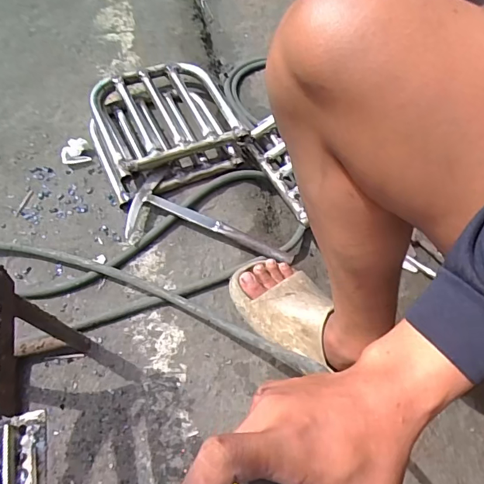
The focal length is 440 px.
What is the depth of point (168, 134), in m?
0.793
